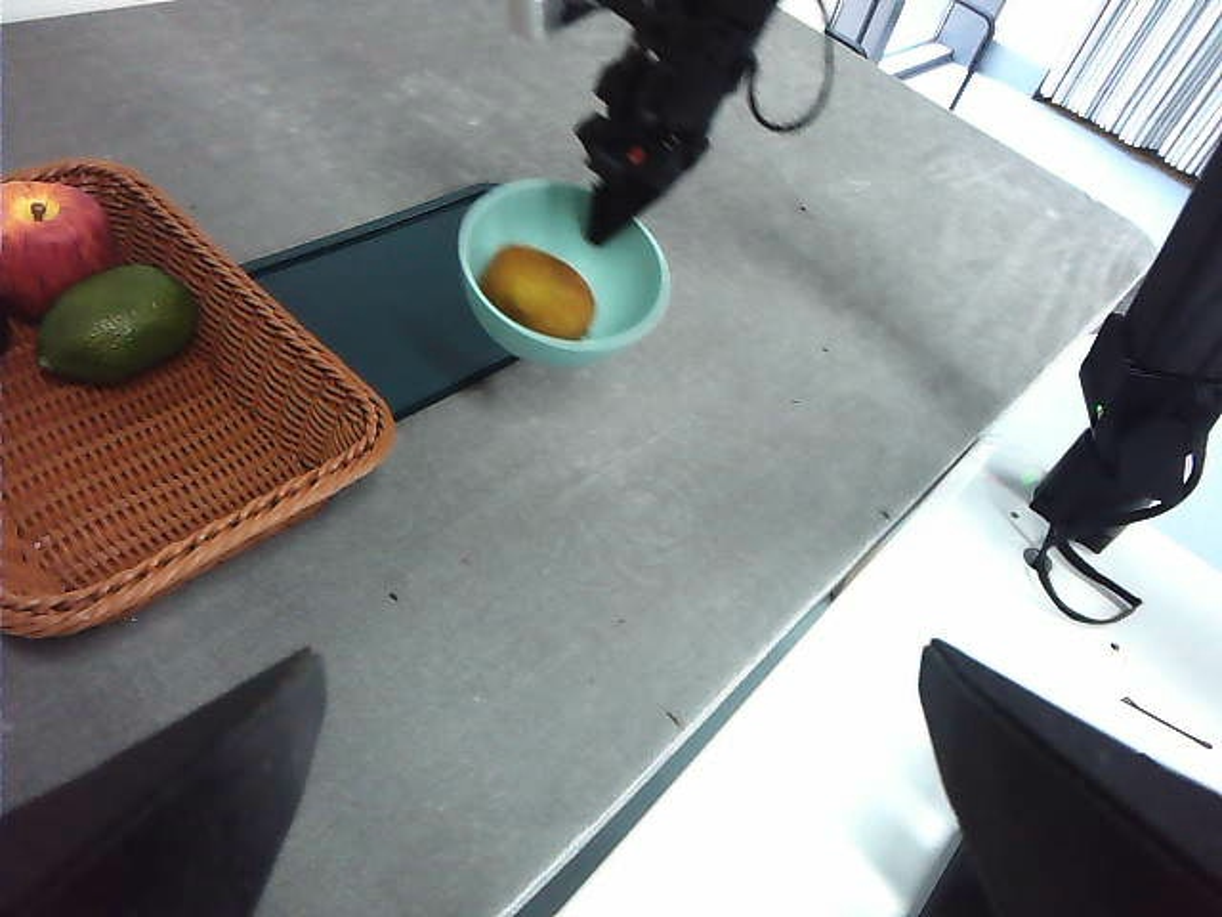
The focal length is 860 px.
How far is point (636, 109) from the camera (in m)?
0.495
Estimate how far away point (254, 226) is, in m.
0.620
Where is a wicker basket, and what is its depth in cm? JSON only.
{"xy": [142, 482], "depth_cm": 45.3}
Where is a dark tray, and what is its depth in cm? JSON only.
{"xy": [375, 287], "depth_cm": 60.3}
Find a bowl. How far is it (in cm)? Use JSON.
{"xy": [537, 211], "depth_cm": 55.7}
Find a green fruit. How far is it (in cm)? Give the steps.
Pixel: (125, 319)
Edges: (91, 277), (137, 373)
Span in the image = √((137 − 91)² + (373 − 277)²) = 106 px
Physical span ≈ 5.5 cm
Depth = focal length × physical span / span in the image = 860 × 5.5 / 106 = 44.6 cm
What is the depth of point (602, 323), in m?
0.562
